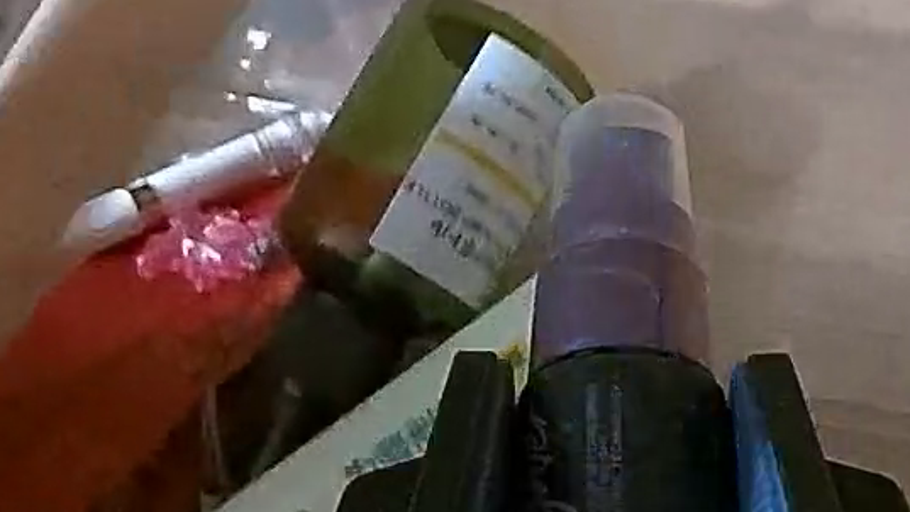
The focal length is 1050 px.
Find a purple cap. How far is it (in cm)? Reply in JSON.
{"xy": [615, 280], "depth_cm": 12.7}
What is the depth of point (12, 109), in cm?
15.4
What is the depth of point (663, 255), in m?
0.13
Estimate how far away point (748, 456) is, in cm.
10.4
